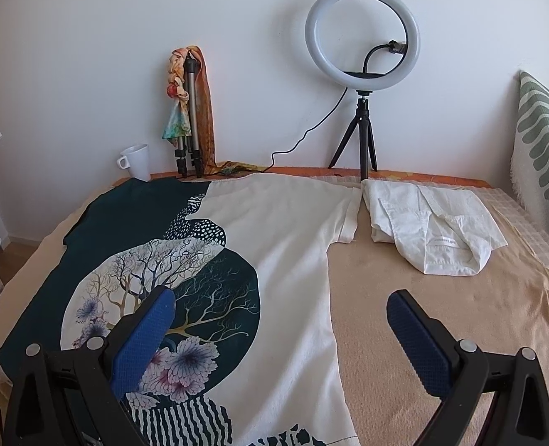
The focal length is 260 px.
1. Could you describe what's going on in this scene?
A dark green and white top with a tree and flower design is spread out on a beige cover, with a crumpled white cloth lying beside it. Behind them, against a pale wall, are a mug, a stand draped with a colourful scarf, and a ring light on a black tripod. The two arms of a gripper reach in from the bottom of the view.
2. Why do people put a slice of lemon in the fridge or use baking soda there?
They do it to help reduce unpleasant smells.
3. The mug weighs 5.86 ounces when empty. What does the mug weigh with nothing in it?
It weighs 5.86 ounces when empty.
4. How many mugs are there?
Just one
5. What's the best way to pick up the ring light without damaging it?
Hold it by its tripod rather than the ring, and take care not to tug the cable.
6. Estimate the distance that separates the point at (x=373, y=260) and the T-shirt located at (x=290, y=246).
Roughly 12.1 centimeters.
